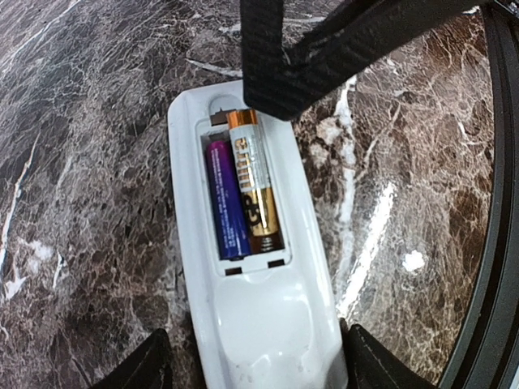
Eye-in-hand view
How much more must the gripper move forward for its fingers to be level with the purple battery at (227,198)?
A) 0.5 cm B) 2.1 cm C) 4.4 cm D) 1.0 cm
B
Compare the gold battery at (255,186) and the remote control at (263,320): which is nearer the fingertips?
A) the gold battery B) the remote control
B
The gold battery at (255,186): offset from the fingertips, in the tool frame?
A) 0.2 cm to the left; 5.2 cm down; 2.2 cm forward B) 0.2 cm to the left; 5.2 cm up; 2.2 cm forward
B
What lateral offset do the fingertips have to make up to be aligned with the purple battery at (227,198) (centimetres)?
1.1 cm to the left
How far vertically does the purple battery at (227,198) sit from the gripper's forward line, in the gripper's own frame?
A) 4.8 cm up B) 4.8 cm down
A
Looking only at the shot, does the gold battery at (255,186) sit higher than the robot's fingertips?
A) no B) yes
B
